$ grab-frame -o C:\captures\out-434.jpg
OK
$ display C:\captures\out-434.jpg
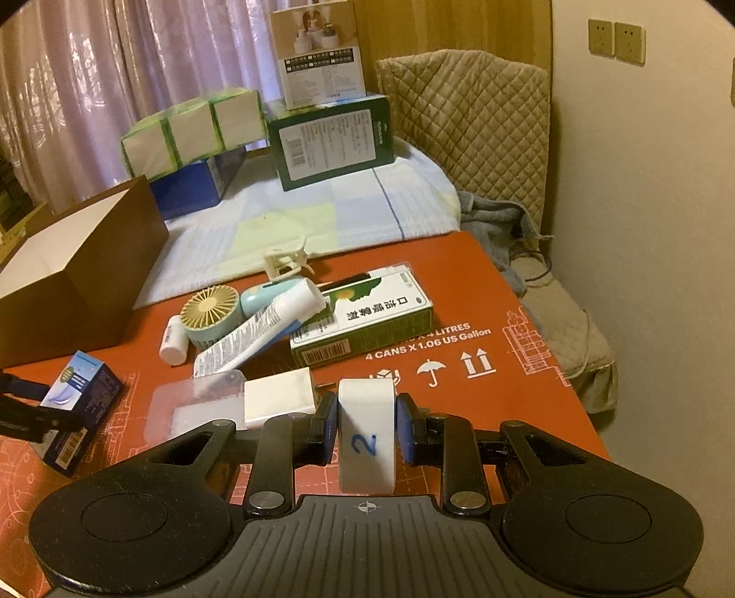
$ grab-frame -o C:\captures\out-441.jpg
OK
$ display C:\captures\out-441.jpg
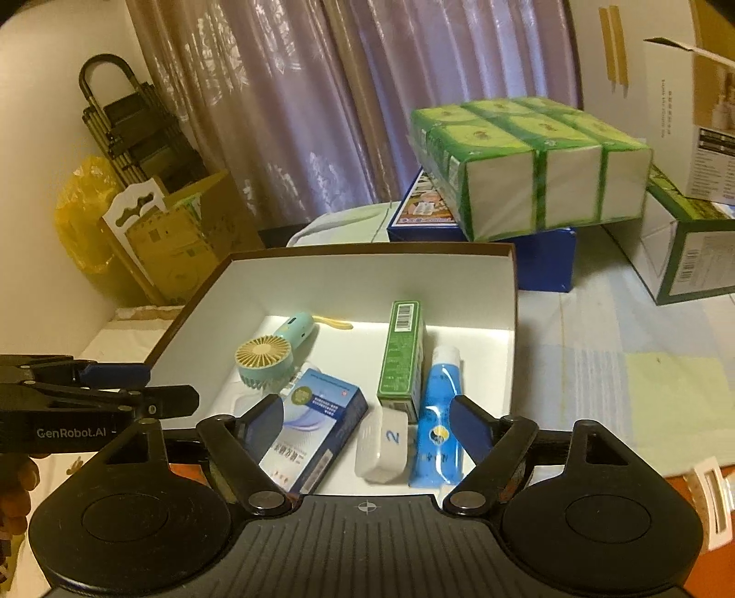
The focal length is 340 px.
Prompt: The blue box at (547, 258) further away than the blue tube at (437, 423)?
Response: yes

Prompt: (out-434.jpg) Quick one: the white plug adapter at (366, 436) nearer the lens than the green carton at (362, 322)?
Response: yes

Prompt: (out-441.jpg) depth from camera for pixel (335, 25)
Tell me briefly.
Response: 90.9 cm from the camera.

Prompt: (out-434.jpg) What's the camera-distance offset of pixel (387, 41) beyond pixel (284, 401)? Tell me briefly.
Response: Something like 32.9 cm.

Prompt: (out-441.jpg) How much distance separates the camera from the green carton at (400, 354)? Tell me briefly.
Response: 30.8 cm from the camera.

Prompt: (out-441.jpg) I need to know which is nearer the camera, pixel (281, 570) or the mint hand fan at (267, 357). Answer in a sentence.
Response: Pixel (281, 570) is the nearer one.

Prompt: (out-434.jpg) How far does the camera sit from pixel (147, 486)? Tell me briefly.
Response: 5.2 cm or so.

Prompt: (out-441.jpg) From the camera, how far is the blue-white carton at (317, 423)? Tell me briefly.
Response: Close to 29.6 cm.

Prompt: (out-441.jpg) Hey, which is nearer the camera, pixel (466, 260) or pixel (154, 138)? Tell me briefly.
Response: Should be pixel (466, 260).

